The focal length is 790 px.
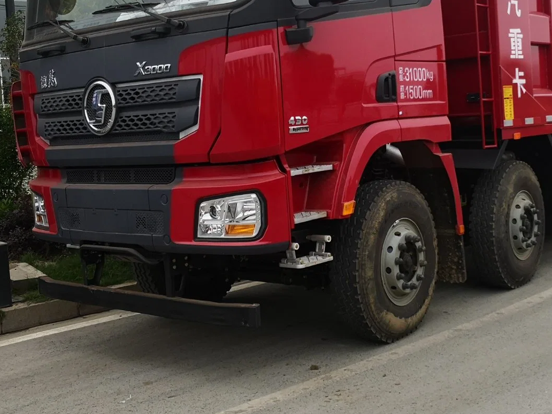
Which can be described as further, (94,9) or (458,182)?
(458,182)

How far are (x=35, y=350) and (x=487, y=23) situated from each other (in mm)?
4091

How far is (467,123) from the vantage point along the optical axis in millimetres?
6201

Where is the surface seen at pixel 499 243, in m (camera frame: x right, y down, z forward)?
(1.78, 0.29, 6.21)

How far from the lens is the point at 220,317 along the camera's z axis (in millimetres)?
4477

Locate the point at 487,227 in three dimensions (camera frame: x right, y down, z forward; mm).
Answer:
(1672, 164, 6180)

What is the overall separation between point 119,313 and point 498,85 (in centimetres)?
351

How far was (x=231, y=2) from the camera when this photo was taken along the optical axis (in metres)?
4.29

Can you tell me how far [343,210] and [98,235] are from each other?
4.97 ft

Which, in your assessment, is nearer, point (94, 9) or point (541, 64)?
point (94, 9)

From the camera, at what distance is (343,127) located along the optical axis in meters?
4.67

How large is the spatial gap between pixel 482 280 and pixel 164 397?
3.05 m

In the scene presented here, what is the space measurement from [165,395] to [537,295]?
320cm

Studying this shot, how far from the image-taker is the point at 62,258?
7.77 meters

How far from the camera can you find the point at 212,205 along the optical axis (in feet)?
14.3

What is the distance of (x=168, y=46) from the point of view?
444cm

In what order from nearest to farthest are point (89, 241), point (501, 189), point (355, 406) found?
point (355, 406), point (89, 241), point (501, 189)

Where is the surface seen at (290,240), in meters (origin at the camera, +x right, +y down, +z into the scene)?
(0.08, 0.18, 4.41)

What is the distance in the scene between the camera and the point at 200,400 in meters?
4.50

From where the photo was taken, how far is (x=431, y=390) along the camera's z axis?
436cm

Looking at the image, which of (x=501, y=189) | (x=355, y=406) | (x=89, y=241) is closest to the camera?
(x=355, y=406)

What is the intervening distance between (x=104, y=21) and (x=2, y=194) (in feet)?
15.1
